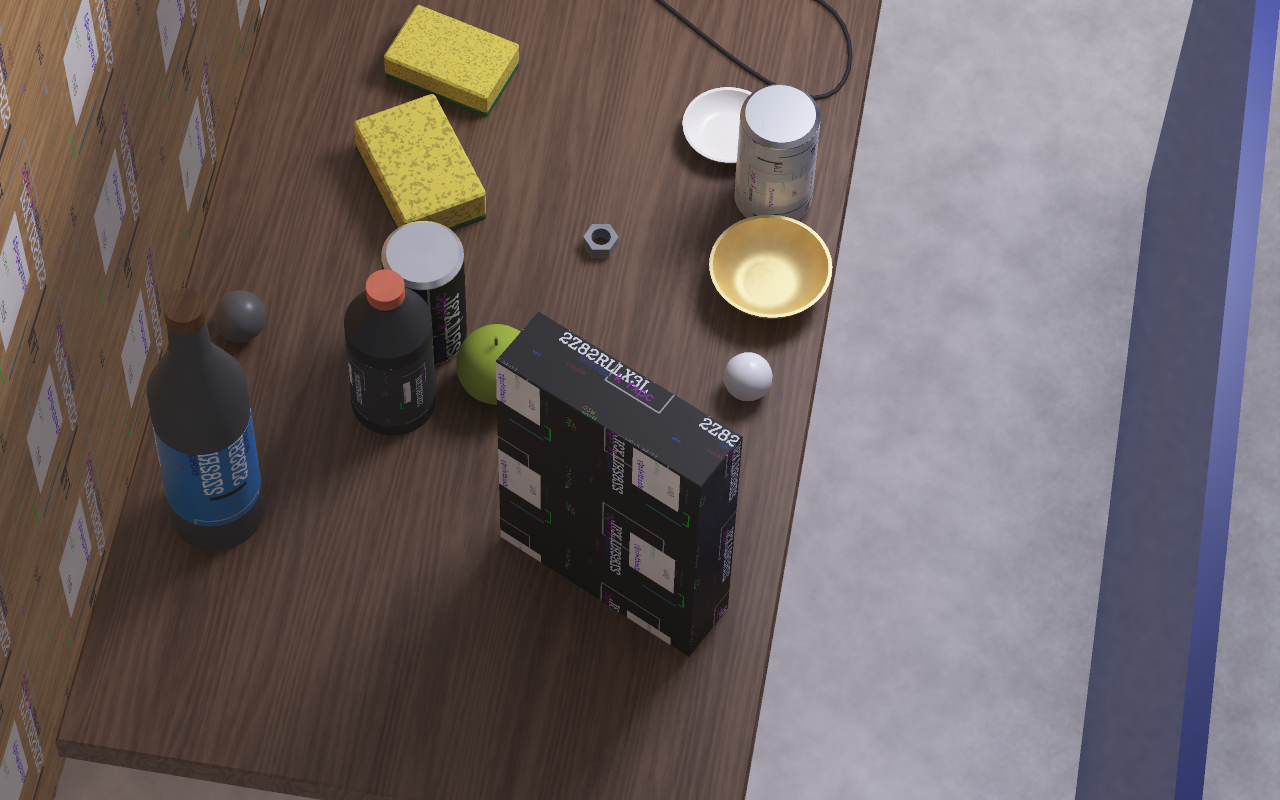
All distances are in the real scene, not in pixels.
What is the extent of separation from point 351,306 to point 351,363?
4.9 cm

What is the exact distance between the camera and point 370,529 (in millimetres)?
2865

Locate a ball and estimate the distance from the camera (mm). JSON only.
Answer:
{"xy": [748, 376], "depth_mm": 2903}

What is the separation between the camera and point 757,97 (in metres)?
2.944

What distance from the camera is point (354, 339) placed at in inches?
110.78

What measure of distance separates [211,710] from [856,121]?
0.770 metres

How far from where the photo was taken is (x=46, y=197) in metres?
3.209

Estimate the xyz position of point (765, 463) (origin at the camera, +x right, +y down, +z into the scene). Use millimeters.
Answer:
(102, 51, 2904)

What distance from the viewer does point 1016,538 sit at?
12.497 feet

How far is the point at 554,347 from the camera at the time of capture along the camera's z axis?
264.3 centimetres

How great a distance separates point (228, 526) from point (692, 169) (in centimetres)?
52.6

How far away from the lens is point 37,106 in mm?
3127

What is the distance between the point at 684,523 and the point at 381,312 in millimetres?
321

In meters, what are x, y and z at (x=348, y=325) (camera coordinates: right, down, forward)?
(-0.229, -0.059, 2.819)

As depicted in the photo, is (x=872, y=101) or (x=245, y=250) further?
(x=872, y=101)

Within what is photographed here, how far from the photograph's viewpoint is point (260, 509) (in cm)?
285.2

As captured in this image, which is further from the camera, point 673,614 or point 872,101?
point 872,101

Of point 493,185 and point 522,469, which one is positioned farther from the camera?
point 493,185
